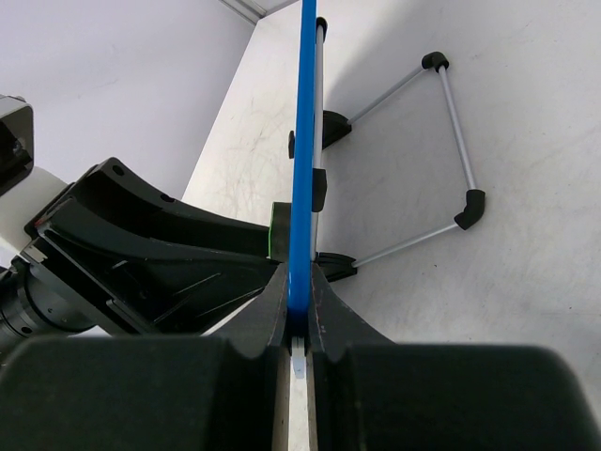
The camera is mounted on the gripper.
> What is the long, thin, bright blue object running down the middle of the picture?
A stick or rod
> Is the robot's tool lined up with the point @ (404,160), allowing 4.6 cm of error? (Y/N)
N
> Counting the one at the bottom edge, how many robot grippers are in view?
Two
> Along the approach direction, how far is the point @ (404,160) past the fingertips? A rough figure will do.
15 cm
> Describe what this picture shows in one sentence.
A black gripper at the bottom holds a long blue stick over a pale surface, while another black gripper on the left reaches towards a frame of grey tubes with black joints.
